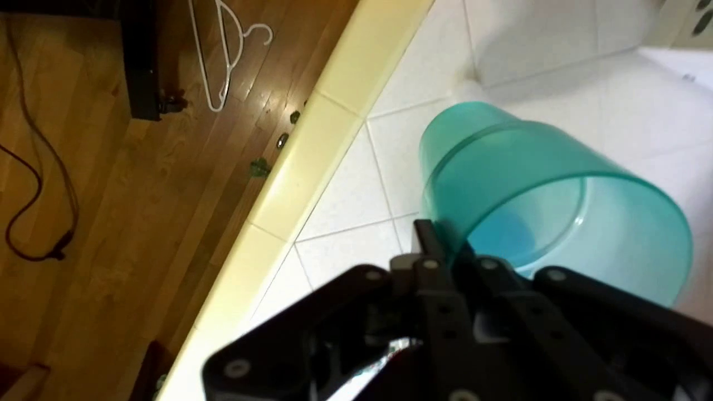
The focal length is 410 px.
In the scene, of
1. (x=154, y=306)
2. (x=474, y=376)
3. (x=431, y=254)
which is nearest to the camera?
(x=474, y=376)

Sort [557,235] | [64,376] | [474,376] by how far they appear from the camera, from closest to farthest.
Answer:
[474,376], [557,235], [64,376]

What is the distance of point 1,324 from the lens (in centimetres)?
163.3

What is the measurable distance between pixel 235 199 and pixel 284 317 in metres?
1.40

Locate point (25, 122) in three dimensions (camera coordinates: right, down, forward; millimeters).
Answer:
(-1077, -259, 1320)

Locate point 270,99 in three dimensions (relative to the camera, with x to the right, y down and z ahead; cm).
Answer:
(-28.2, -32.6, 130.2)

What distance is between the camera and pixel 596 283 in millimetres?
117

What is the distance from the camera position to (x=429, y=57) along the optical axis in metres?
0.37

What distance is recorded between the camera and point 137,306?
160.4 cm

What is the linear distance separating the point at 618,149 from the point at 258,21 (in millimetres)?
1094

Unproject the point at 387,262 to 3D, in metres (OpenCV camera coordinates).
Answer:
(0.031, 0.066, 0.450)

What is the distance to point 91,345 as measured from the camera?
65.90 inches

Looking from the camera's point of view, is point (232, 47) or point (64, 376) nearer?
point (232, 47)

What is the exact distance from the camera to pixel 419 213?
16.83 inches

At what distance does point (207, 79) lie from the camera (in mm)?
1277

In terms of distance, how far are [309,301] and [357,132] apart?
0.983 feet

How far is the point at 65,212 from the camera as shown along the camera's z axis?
1447 mm

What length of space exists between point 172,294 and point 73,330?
1.512ft

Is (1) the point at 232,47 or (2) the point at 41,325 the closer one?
(1) the point at 232,47

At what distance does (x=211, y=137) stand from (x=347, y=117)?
1084 millimetres

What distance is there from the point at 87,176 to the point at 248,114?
1.989ft

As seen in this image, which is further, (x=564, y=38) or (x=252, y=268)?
(x=252, y=268)

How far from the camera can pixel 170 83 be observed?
1.28 metres
